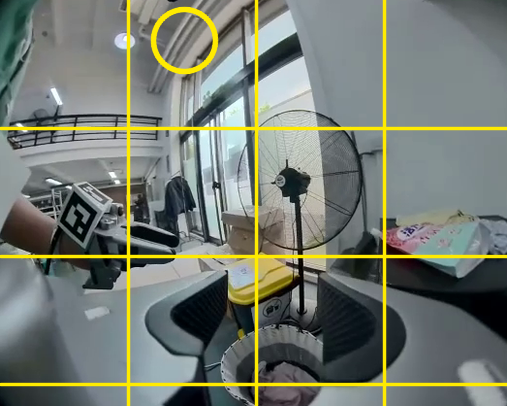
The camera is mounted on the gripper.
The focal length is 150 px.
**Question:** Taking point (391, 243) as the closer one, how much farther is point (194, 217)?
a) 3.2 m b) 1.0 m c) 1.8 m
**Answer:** a) 3.2 m

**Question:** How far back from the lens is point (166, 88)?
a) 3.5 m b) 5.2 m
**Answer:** a) 3.5 m

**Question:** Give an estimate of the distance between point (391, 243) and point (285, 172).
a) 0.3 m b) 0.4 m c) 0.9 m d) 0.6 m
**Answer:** d) 0.6 m

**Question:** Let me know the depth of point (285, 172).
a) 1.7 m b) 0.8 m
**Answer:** b) 0.8 m

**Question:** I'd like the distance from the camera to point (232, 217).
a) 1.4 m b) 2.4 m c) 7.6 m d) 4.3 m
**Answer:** a) 1.4 m

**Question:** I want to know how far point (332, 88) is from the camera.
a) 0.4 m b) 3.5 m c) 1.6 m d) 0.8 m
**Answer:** d) 0.8 m

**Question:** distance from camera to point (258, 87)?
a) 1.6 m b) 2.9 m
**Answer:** a) 1.6 m

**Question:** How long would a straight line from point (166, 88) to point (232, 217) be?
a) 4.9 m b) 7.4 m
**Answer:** a) 4.9 m

